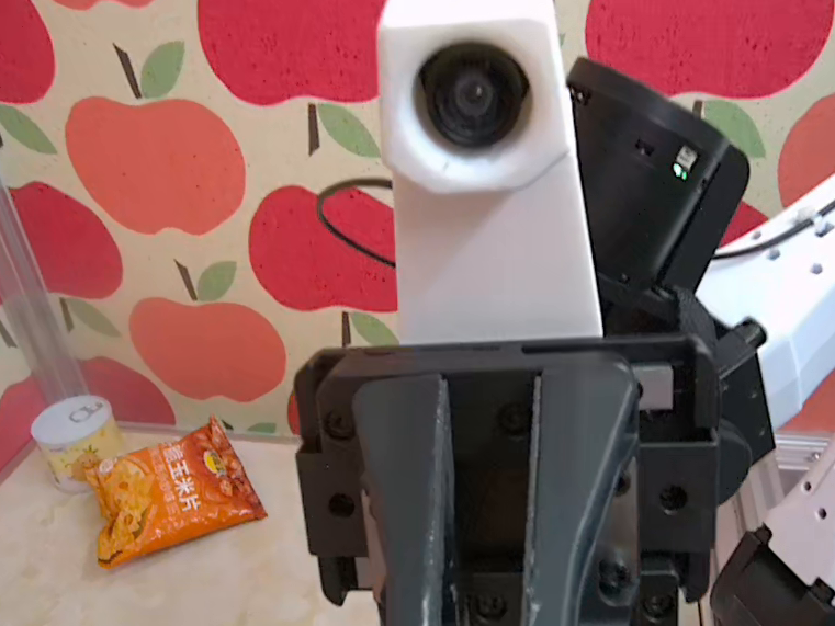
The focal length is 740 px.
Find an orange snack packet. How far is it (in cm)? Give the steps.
Position in the image: (172, 493)
Opposite edges: (151, 446), (183, 542)
Span in pixels = sqrt((183 - 151)^2 + (542 - 446)^2) = 101 px
Actual span ≈ 9.9 cm
Depth = focal length * actual span / span in pixels = 740 * 9.9 / 101 = 72.5 cm
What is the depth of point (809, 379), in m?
0.304
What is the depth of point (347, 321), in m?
0.794
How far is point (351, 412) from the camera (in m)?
0.168
